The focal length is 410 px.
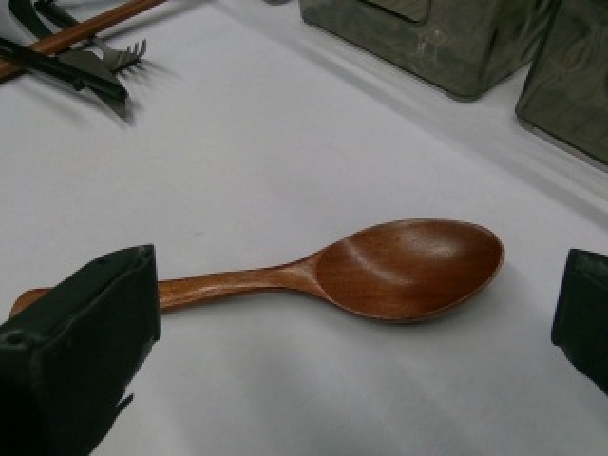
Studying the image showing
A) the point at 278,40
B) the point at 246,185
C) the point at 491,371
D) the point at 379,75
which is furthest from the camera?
the point at 278,40

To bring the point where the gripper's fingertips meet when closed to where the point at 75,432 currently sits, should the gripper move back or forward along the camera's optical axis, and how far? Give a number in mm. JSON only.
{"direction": "back", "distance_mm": 52}

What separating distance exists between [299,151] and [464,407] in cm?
13.6

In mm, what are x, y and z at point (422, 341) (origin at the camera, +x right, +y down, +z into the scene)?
(41, 39, 142)

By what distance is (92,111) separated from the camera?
0.250 m

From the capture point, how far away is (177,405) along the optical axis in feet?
0.453

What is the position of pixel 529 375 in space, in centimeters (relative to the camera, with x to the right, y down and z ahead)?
(7.3, 4.8, 13.1)

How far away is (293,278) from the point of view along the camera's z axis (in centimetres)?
15.4

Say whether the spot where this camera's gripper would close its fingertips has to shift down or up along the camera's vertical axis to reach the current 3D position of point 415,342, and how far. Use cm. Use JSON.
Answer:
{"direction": "down", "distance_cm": 3.1}

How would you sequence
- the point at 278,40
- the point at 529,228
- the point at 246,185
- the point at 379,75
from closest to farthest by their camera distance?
the point at 529,228, the point at 246,185, the point at 379,75, the point at 278,40

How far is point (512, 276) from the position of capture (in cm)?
15.4

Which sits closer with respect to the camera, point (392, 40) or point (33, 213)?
point (33, 213)

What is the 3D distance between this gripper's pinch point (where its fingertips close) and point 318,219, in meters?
0.070

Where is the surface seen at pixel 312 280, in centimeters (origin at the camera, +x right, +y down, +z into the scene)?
(0.3, 1.9, 15.2)

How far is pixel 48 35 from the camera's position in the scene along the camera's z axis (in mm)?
311

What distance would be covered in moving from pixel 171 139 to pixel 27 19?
0.696ft

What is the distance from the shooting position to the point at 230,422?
0.436ft

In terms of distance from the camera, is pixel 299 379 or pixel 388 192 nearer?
pixel 299 379

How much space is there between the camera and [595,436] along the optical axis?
0.390ft

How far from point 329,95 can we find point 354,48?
0.051 meters

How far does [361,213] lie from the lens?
0.590 feet

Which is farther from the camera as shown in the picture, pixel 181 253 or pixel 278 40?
pixel 278 40

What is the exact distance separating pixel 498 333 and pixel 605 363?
0.067 m

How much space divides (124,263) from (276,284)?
85 millimetres

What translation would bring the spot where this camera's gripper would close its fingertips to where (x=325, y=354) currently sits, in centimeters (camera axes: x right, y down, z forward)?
(-0.4, 3.5, 3.1)

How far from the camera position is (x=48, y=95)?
0.265 meters
